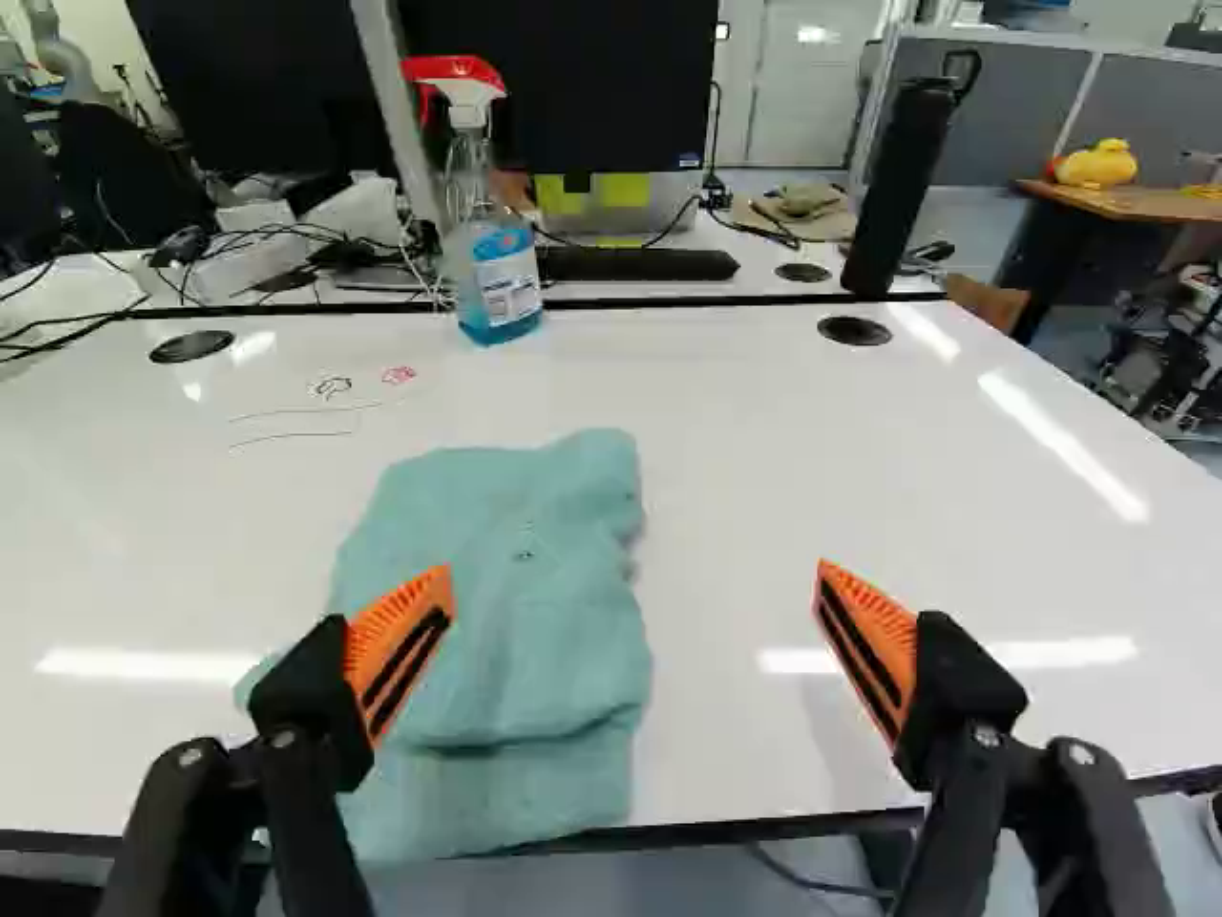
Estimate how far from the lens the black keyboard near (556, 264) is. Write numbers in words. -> Seven hundred fifteen millimetres.
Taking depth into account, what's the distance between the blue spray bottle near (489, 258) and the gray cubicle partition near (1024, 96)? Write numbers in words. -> Two thousand one hundred four millimetres.
